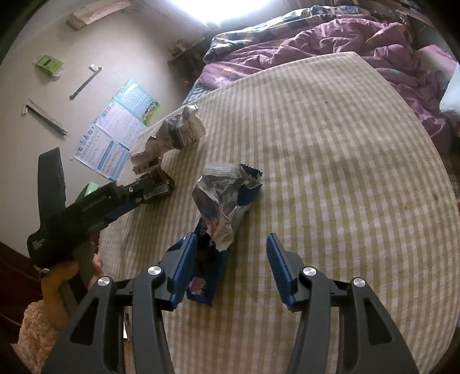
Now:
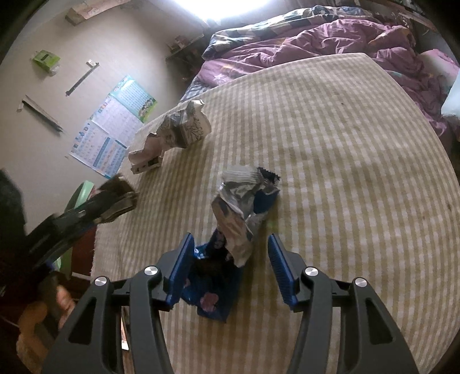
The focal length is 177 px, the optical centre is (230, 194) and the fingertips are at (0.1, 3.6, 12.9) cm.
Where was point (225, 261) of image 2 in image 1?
[209, 247]
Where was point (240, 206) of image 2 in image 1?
[223, 197]
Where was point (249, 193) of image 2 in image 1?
[232, 187]
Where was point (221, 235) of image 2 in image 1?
[204, 223]
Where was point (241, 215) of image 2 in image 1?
[217, 203]
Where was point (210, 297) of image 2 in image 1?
[198, 282]
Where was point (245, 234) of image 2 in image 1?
[223, 221]
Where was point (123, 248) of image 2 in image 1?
[125, 242]
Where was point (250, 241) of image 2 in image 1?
[230, 229]
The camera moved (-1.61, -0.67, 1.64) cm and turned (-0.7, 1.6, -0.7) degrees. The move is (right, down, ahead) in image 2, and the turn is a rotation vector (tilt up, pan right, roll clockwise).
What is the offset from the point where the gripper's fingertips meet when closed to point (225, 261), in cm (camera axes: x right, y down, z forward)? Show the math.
Match in image 1: (209, 247)
Lens distortion: small
Corrected for the turn = (209, 247) rotated by (0.7, -1.6, 0.7) degrees = (203, 245)
Disparity in x = 203 - 225 = -22 px
Pixels from centre = 203 - 230 = -27 px
Depth = (focal length × move right - pixels from centre × move ahead) / disparity = (177 × (-1.61) - (-27) × 1.64) / (-22) = (-284.97 - (-44.28)) / (-22) = -240.69 / (-22) = 10.9 cm
Right of the camera ≈ -0.3 cm
Down from the camera ≈ 4.4 cm
Offset = (right, down, depth) - fingertips = (-0.3, 4.4, 10.9) - (0.1, 3.6, 12.9) = (-0.4, 0.8, -2.0) cm
Between the fingers? yes
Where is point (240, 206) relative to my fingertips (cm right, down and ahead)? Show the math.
Match in image 1: (223, 197)
Lens distortion: small
Corrected for the turn = (223, 197) rotated by (0.7, -1.6, 0.7) degrees = (218, 195)
Disparity in x = 218 - 240 = -22 px
Pixels from centre = 218 - 230 = -12 px
Depth = (focal length × move right - pixels from centre × move ahead) / disparity = (177 × (-1.61) - (-12) × 1.64) / (-22) = (-284.97 - (-19.68)) / (-22) = -265.29 / (-22) = 12.1 cm
Right of the camera = (x - centre x) × depth / focal length = (240 - 230) × 12.1 / 177 = 0.7 cm
Down from the camera = (y - centre y) × depth / focal length = (206 - 194) × 12.1 / 177 = 0.8 cm
Offset = (right, down, depth) - fingertips = (0.7, 0.8, 12.1) - (0.1, 3.6, 12.9) = (0.6, -2.8, -0.8) cm
Between the fingers? no
